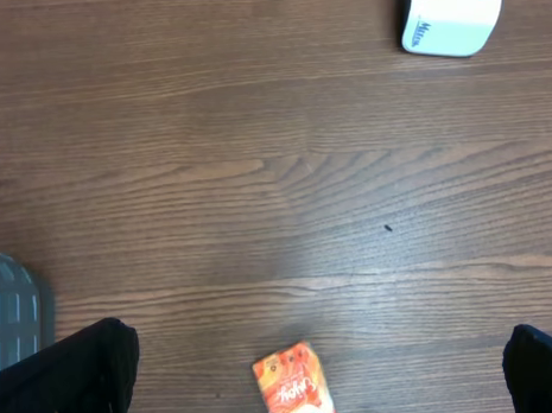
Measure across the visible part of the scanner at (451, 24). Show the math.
Actual size: about 9.3 cm
Edges: (401, 24), (495, 24)
Size in pixels = 495 - 401 = 94 px
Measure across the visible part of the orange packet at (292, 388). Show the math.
Actual size: about 5.3 cm
Edges: (263, 398), (324, 378)
Size in pixels = sqrt((324 - 263)^2 + (398 - 378)^2) = 64 px
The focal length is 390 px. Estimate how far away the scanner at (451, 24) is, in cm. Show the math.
Distance from the camera = focal length * actual size / size in pixels = 390 * 9.3 / 94 = 38.6 cm
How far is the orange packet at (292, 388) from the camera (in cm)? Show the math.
Distance from the camera = focal length * actual size / size in pixels = 390 * 5.3 / 64 = 32.3 cm
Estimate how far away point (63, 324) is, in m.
0.352
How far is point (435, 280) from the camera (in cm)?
37.1
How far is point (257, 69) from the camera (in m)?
0.421
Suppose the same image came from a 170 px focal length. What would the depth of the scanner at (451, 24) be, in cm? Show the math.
Distance from the camera = focal length * actual size / size in pixels = 170 * 9.3 / 94 = 16.8 cm
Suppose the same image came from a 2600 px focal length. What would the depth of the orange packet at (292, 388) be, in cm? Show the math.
Distance from the camera = focal length * actual size / size in pixels = 2600 * 5.3 / 64 = 215.3 cm
